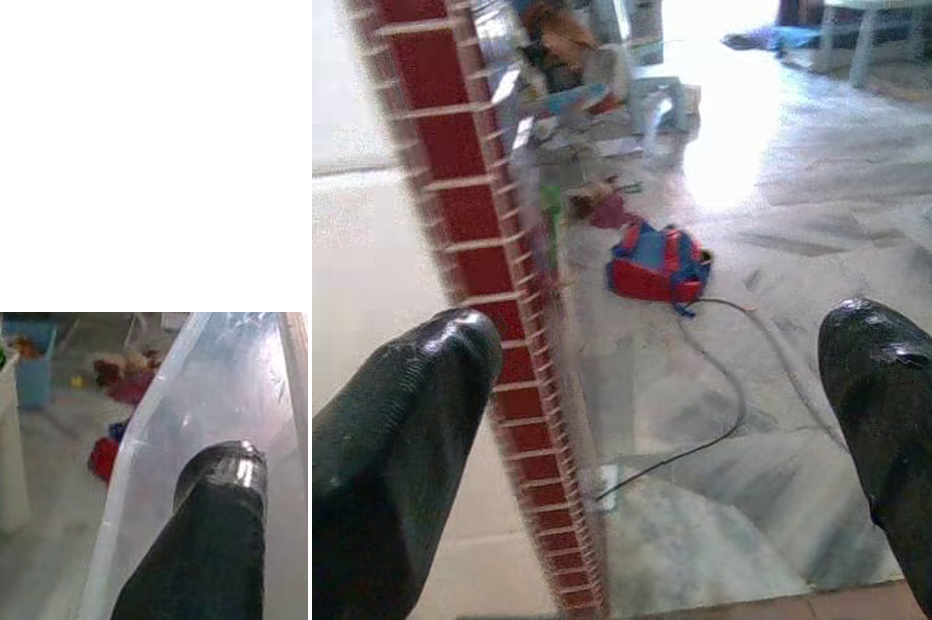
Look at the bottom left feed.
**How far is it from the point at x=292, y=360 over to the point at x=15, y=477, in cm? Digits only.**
109.9

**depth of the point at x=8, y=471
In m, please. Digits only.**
1.145

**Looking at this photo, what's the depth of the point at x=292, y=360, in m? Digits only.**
0.105

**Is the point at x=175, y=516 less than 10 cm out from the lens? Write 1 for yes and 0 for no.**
1

